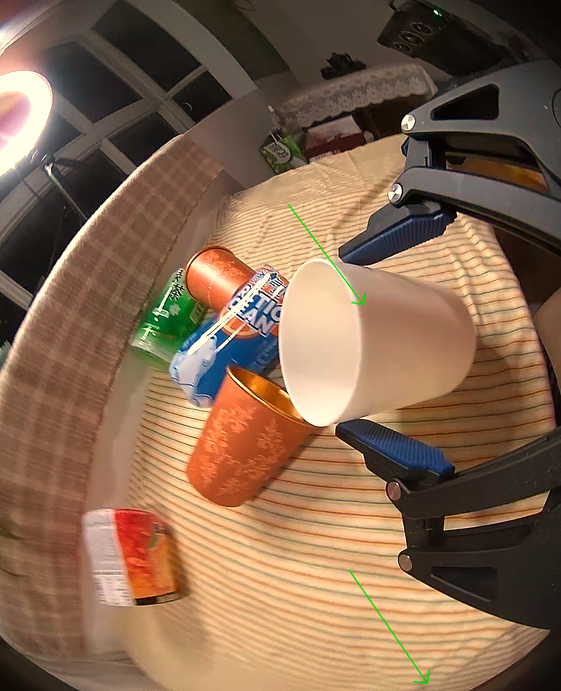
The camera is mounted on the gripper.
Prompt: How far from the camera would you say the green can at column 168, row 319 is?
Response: 285 millimetres

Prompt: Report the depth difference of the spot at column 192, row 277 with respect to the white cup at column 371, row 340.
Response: 190 millimetres

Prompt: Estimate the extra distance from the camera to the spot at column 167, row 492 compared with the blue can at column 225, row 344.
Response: 34 millimetres

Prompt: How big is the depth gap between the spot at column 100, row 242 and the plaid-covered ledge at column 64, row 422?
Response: 57 millimetres

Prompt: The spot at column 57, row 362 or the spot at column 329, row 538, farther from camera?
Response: the spot at column 57, row 362

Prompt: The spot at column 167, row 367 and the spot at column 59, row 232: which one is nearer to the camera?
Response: the spot at column 167, row 367

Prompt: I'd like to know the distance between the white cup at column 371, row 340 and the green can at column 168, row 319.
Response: 254 millimetres

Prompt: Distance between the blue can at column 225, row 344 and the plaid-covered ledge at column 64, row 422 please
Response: 208 millimetres

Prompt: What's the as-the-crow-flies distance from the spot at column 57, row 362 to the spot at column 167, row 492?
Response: 183 millimetres

